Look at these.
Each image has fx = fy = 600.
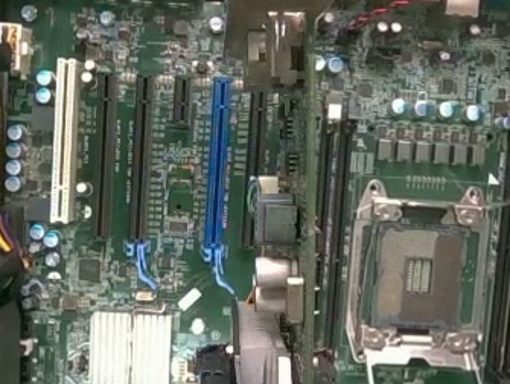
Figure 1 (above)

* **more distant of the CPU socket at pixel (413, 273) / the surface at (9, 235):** CPU socket at pixel (413, 273)
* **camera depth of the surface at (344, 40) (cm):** 32.6
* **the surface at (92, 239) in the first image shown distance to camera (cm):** 32.3
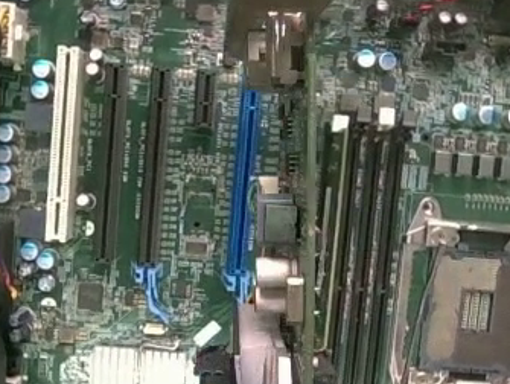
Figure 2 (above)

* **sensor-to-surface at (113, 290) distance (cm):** 27.5
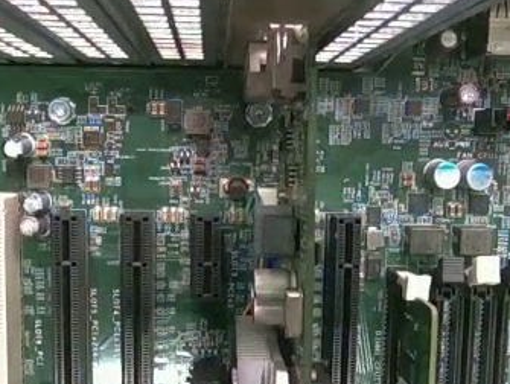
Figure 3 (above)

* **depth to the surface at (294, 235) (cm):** 13.1
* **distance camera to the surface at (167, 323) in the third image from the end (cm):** 32.6
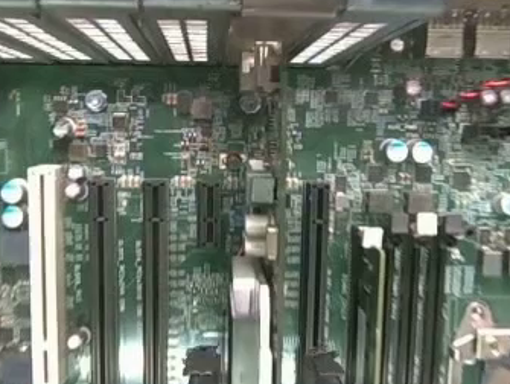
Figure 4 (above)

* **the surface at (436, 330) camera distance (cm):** 24.0
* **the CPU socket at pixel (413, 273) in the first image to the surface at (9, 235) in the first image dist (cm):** 21.5
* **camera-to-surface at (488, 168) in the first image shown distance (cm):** 33.7
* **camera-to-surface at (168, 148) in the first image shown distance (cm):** 32.4
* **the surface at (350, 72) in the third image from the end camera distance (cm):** 27.6
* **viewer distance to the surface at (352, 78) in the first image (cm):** 32.9
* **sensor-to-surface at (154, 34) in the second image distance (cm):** 27.0
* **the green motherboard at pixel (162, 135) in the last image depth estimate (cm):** 22.7
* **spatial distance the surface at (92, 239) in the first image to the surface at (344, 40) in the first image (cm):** 17.4
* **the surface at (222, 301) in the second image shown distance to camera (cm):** 27.9
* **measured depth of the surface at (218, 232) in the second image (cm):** 27.8
